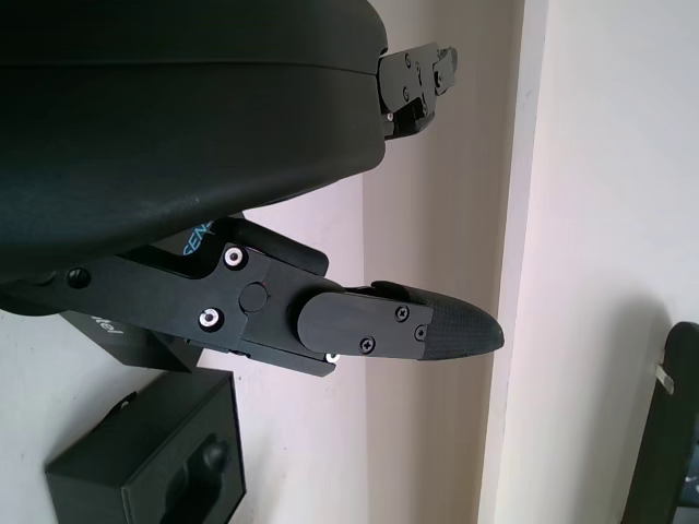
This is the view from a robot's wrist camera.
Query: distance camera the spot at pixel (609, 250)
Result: about 41.7 centimeters
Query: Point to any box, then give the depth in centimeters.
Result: (165, 464), 12.6 centimeters
